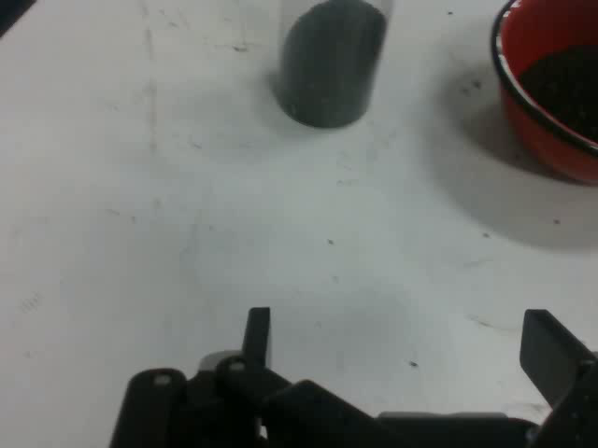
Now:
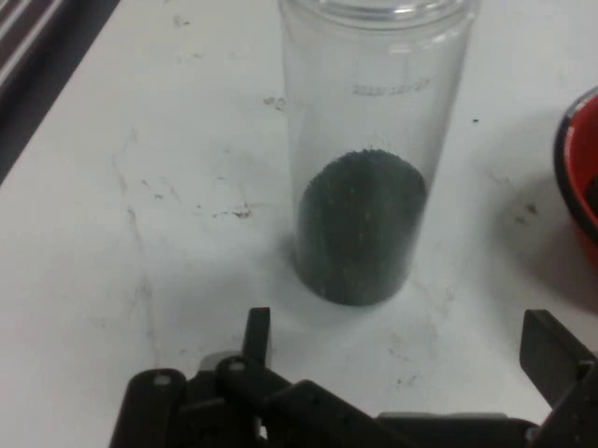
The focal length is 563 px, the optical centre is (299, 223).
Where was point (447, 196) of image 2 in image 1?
[411, 64]
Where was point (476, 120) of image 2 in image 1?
[450, 13]
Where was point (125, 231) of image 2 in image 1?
[142, 45]
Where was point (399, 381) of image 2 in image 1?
[340, 183]
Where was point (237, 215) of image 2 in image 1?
[236, 49]
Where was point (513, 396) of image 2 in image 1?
[424, 206]
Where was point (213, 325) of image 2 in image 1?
[203, 123]
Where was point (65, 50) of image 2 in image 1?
out of view
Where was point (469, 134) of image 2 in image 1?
[442, 22]
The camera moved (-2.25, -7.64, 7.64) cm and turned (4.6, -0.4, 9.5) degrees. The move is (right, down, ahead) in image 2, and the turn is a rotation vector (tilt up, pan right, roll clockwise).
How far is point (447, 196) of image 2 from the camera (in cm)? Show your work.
In image 1: (411, 64)
Lens distortion: small
Corrected for the turn = (411, 64) rotated by (-4.6, 0.4, -9.5) degrees = (389, 95)
Shift in y = 95 - 196 = -101 px
Pixels from centre = 95 - 223 = -128 px
Depth = (focal length * move down - pixels from centre * move ahead) / shift = (563 * (-7.64) - (-128) * 7.64) / (-101) = (-4301.32 - (-977.92)) / (-101) = -3323.4 / (-101) = 32.9 cm
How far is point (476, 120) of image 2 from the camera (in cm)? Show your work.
In image 1: (450, 13)
Lens distortion: small
Corrected for the turn = (450, 13) rotated by (-4.6, 0.4, -9.5) degrees = (418, 41)
Shift in y = 41 - 120 = -79 px
Pixels from centre = 41 - 223 = -182 px
Depth = (focal length * move down - pixels from centre * move ahead) / shift = (563 * (-7.64) - (-182) * 7.64) / (-79) = (-4301.32 - (-1390.48)) / (-79) = -2910.84 / (-79) = 36.8 cm
